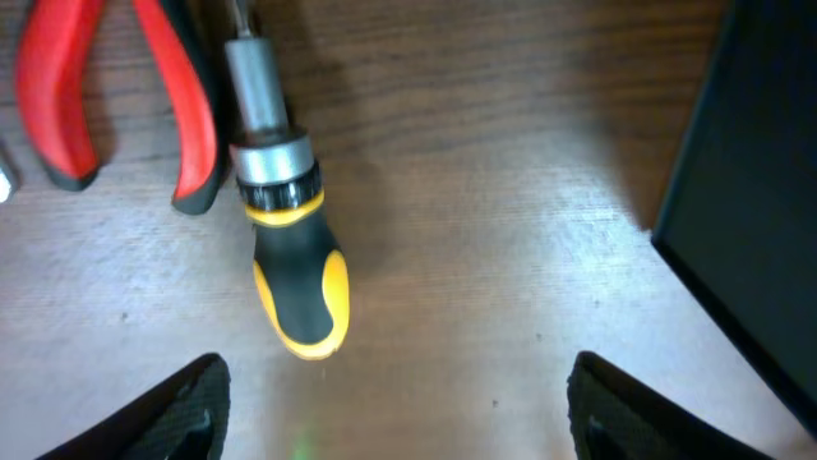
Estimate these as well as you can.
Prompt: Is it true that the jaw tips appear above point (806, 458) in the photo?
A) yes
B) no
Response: A

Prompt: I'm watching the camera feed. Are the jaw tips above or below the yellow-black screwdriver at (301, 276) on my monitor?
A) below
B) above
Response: A

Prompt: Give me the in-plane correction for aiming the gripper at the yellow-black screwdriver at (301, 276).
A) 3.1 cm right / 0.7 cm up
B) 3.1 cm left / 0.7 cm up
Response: B

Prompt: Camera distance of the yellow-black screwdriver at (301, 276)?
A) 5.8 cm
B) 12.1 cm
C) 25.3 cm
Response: B

